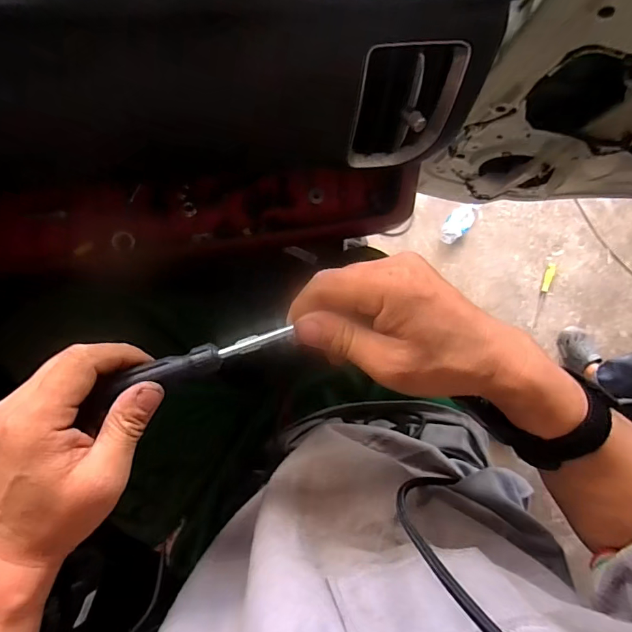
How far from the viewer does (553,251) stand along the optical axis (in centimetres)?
173.1

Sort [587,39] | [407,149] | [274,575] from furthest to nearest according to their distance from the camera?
[587,39]
[407,149]
[274,575]

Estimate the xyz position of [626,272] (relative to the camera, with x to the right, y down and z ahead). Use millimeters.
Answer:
(1251, -174, 1750)

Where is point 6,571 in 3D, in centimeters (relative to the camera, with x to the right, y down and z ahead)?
(-17.0, 14.0, 23.8)

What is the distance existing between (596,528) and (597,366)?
1576mm

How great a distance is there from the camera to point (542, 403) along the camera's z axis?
0.832 ft

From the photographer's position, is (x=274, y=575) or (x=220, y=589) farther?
(x=220, y=589)

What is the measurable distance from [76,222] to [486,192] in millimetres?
777

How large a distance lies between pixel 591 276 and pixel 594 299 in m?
0.10

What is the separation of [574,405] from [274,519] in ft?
0.68

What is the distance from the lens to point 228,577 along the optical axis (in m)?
0.32

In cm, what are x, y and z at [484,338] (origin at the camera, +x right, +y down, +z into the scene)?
(9.6, 1.3, 24.8)

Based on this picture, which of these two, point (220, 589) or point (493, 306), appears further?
point (493, 306)

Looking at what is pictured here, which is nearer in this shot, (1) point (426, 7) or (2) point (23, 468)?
(2) point (23, 468)

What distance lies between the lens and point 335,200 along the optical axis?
18.62 inches

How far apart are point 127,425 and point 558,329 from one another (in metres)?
1.85

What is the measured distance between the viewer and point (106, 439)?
0.25 m

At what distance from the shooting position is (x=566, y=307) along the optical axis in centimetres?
176.0

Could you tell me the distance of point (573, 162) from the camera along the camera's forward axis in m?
0.74

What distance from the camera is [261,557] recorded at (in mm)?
272

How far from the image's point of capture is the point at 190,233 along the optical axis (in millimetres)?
459

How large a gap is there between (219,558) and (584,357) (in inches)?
67.53

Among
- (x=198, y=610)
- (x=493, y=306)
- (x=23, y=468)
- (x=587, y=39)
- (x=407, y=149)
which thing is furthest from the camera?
(x=493, y=306)
